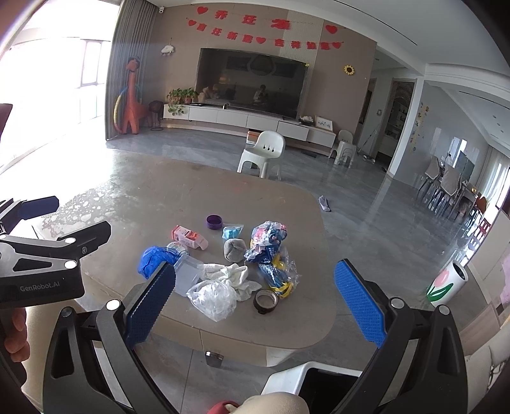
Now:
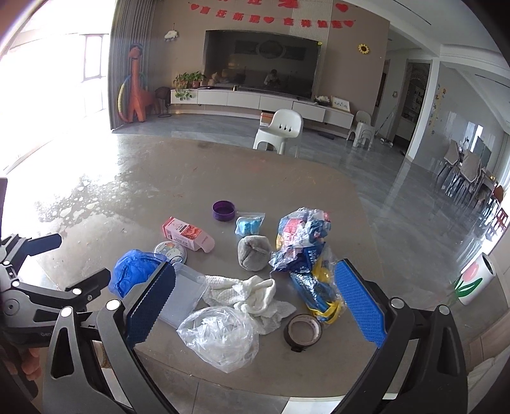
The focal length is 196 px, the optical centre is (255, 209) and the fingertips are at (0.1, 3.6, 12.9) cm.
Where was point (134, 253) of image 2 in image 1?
[156, 247]
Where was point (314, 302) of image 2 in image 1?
[273, 282]
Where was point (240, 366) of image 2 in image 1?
[225, 316]
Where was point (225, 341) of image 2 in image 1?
[216, 297]
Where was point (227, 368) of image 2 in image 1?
[216, 317]
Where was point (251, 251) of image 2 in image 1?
[233, 248]
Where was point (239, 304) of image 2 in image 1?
[224, 280]
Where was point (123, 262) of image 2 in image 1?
[149, 252]
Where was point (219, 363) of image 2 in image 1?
[211, 313]
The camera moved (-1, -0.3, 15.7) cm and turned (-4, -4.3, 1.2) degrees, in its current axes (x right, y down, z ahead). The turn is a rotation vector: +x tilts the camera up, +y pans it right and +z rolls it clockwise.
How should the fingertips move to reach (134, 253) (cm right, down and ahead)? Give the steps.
Match in image 1: (156, 247)
Lens distortion: too large to triangulate
Depth by eye ≈ 21.5 cm
Right of the camera ≈ -15.6 cm
Down from the camera ≈ 5.7 cm
From the fingertips = (right, down, depth) - fingertips = (-15.6, 5.7, 21.5) - (0.1, 3.6, 12.9) = (-15.7, 2.1, 8.6) cm
Would closing now pinch that exact spot? no
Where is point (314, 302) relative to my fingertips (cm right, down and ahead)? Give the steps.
Match in image 1: (273, 282)
Lens distortion: too large to triangulate
Depth by eye ≈ 23.3 cm
Right of the camera ≈ 8.0 cm
Down from the camera ≈ 12.6 cm
From the fingertips = (right, down, depth) - fingertips = (8.0, 12.6, 23.3) - (0.1, 3.6, 12.9) = (7.9, 9.0, 10.4) cm
Would closing now pinch that exact spot? no
